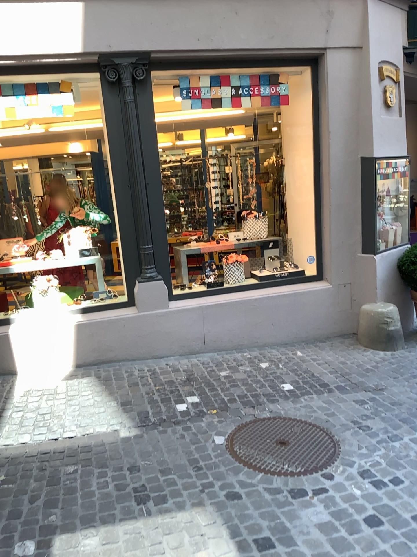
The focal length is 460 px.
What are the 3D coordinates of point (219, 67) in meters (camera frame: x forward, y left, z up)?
(4.32, -0.09, 1.94)

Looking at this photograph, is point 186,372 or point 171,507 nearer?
point 171,507

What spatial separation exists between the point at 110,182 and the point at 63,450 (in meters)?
2.38

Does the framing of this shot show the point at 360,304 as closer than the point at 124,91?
No

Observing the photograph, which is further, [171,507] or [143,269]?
[143,269]

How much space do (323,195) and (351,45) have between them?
4.67 ft

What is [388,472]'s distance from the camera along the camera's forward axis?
265cm

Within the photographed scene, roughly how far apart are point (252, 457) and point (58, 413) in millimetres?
1560

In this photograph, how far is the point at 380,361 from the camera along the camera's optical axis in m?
4.32

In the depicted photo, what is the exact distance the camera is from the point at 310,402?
11.8 feet

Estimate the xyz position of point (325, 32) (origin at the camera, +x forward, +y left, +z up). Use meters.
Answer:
(4.36, -1.09, 2.29)

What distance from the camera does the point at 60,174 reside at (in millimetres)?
4684

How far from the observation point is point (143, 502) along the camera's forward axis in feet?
8.03

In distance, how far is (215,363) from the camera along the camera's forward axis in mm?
4418

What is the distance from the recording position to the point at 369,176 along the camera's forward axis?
15.5ft

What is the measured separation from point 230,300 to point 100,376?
145 centimetres

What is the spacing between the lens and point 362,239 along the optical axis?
15.8 ft

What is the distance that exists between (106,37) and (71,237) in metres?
2.01

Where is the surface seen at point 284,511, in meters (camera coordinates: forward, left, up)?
(2.35, -0.38, -1.18)

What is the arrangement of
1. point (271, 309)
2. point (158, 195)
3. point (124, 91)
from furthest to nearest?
point (271, 309)
point (158, 195)
point (124, 91)

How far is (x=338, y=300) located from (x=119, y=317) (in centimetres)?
230

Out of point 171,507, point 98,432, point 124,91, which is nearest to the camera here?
point 171,507

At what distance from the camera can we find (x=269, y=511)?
92.5 inches
